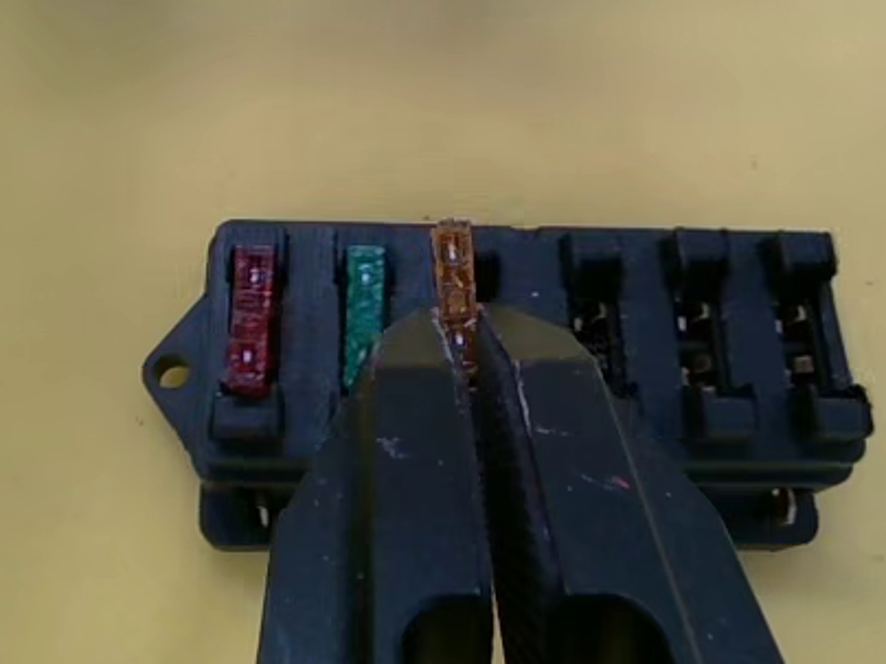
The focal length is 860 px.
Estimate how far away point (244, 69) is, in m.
0.17
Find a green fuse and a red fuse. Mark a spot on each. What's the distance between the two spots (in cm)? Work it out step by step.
Green fuse: pixel (367, 272), depth ≈ 12.2 cm
Red fuse: pixel (255, 264), depth ≈ 12.1 cm
Difference across the image ≈ 1.6 cm
Depth difference = 12.2 − 12.1 = 0.1 cm
Straight-line distance = √(difference across the image² + depth difference²) = √(1.6² + 0.1²) = 1.6 cm
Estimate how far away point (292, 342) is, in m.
0.12
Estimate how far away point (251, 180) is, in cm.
15.7
